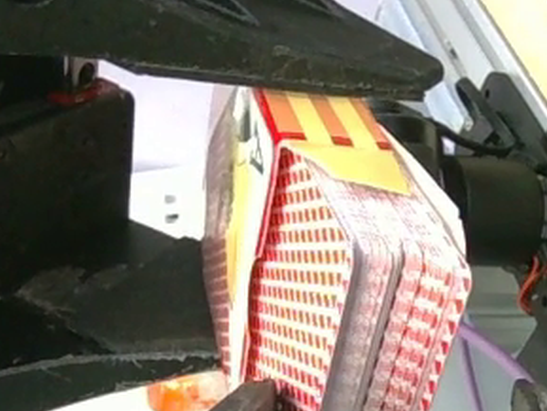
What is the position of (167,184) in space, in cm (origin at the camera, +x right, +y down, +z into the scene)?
(-5.2, -1.0, 43.9)

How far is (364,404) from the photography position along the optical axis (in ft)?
0.42

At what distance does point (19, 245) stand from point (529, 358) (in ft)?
1.15

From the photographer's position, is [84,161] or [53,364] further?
[84,161]

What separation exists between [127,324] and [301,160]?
0.260ft

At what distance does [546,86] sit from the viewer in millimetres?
479

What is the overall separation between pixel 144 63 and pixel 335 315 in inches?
2.41

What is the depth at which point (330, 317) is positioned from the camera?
126 millimetres

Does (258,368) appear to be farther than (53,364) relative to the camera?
No

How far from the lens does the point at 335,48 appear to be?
16.6 centimetres

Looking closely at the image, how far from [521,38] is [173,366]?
0.39 metres

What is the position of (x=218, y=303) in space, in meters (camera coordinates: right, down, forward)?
(-0.012, 0.023, 0.194)

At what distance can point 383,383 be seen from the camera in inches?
4.96

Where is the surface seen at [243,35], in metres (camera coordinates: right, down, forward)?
(-0.005, -0.031, 0.157)

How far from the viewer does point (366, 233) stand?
0.398 feet

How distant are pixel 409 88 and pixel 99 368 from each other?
0.09 meters

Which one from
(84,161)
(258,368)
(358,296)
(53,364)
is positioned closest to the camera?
(358,296)

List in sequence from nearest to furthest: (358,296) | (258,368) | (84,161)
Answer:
1. (358,296)
2. (258,368)
3. (84,161)

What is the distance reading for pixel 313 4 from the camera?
0.18 m

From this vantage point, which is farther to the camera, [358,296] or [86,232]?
[86,232]

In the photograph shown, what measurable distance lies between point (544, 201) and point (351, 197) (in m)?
0.34

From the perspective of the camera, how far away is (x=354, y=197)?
130 mm

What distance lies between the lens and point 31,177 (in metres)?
0.20
